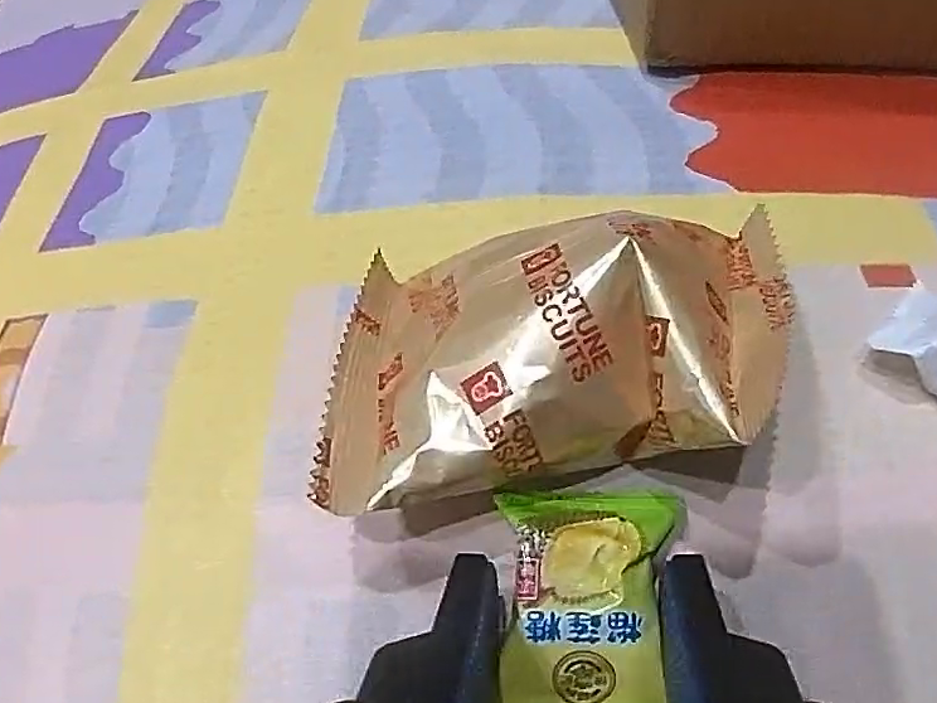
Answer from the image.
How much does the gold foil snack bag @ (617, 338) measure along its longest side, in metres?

approx. 0.083 metres

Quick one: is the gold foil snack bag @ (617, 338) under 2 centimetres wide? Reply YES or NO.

NO

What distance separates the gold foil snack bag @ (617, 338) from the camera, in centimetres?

approx. 11.7 centimetres

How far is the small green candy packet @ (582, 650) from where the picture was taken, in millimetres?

approx. 117 millimetres

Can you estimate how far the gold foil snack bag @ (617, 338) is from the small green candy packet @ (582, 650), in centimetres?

approx. 4.9 centimetres

